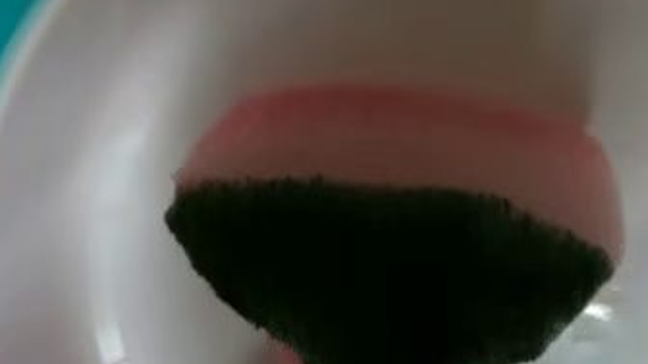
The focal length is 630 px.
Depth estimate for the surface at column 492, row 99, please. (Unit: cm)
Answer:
9.2 centimetres
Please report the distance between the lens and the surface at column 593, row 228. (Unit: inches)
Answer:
3.8 inches
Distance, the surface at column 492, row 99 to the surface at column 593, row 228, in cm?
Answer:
2.6 centimetres
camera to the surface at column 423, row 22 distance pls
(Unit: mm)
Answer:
91 millimetres
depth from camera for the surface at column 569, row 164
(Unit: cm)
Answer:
9.2 centimetres
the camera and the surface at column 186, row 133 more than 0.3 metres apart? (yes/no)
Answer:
no
